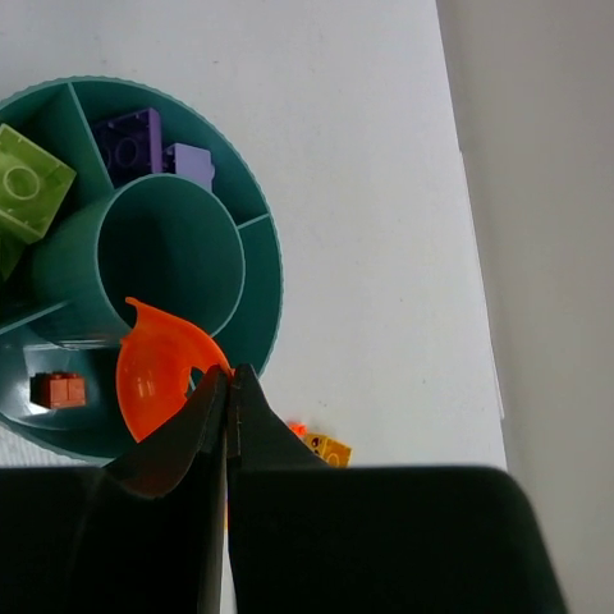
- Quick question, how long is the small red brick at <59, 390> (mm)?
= 26
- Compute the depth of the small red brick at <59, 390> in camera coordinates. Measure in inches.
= 9.1
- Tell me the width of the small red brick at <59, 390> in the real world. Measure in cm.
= 1.7
